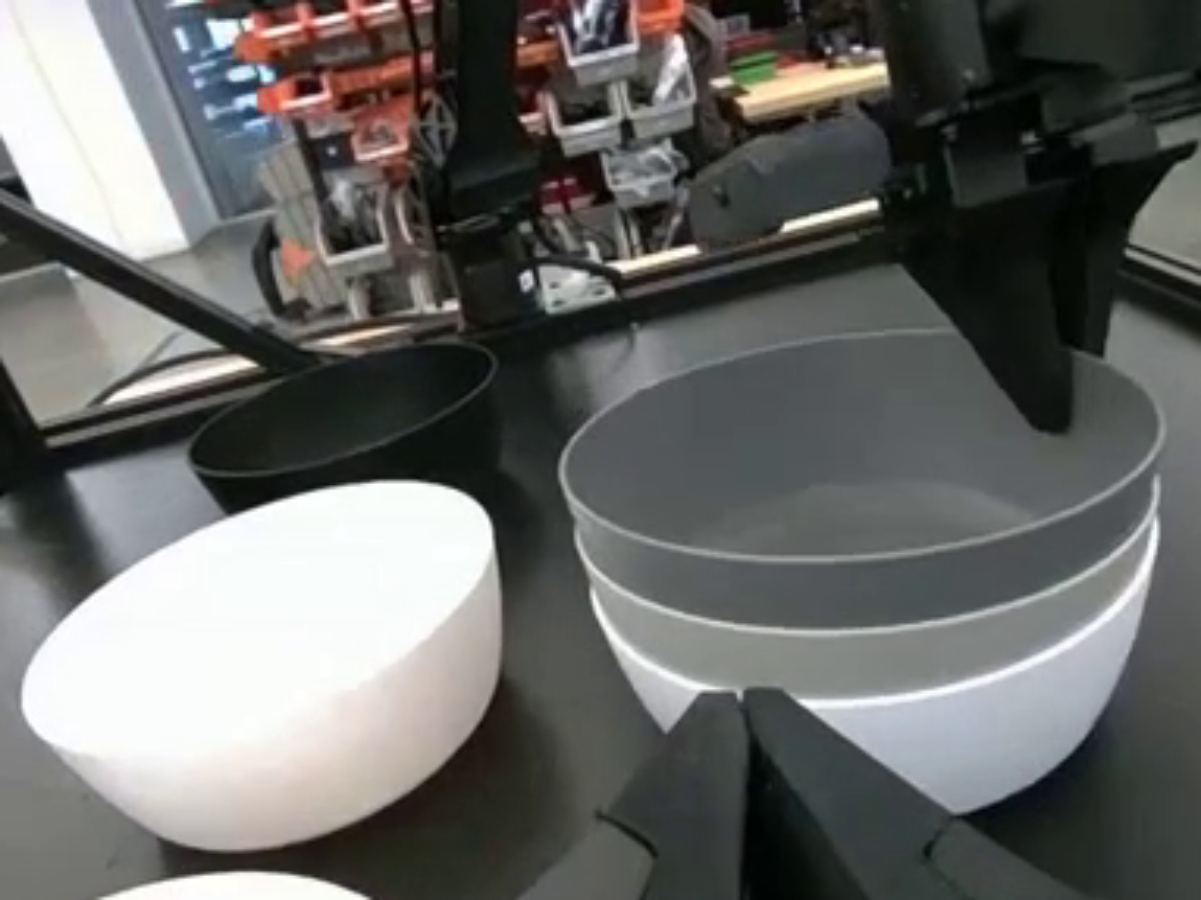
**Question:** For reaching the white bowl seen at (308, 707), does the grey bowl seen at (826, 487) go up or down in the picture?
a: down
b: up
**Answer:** a: down

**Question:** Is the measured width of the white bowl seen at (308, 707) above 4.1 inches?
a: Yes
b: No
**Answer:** a: Yes

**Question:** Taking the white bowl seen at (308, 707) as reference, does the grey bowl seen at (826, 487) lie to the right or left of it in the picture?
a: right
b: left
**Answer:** a: right

